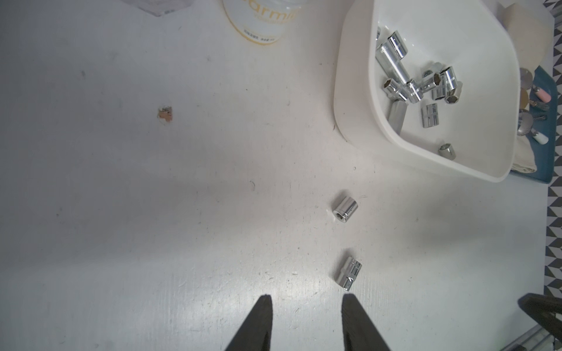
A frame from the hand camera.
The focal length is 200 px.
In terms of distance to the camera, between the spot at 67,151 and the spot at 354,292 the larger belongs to the spot at 354,292.
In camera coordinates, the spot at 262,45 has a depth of 18 cm.
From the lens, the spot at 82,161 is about 13 cm away.
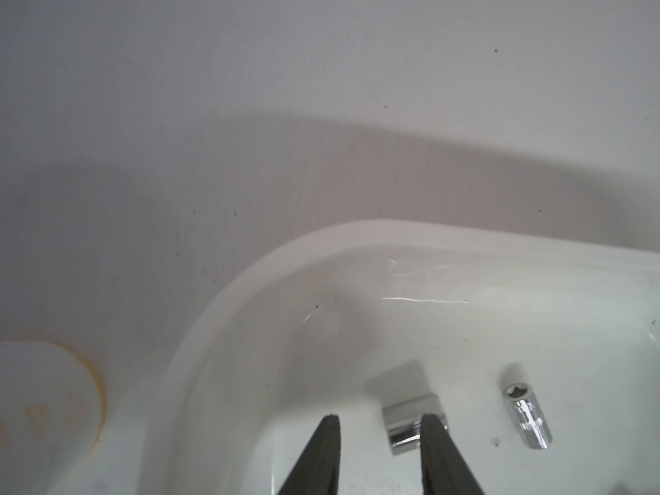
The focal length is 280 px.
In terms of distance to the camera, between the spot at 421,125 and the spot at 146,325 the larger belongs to the spot at 421,125.
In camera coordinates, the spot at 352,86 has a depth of 15 cm.
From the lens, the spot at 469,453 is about 13 cm away.
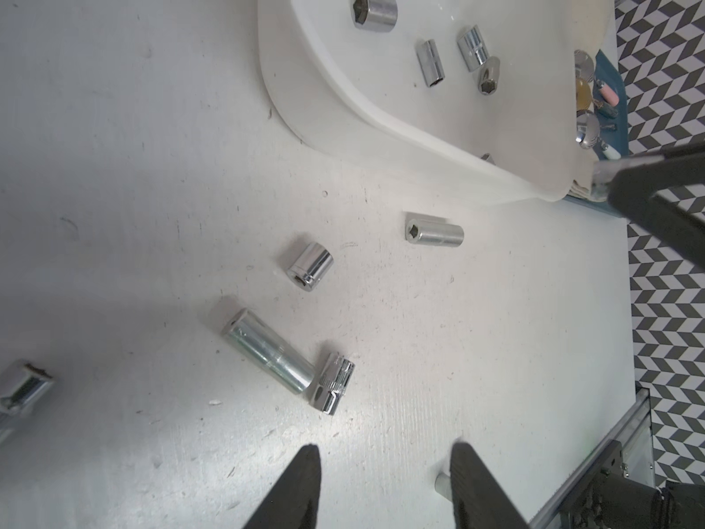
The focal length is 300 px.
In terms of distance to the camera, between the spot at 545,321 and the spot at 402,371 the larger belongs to the spot at 545,321.
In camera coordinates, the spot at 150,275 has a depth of 13 cm.
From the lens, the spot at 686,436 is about 48 cm away.
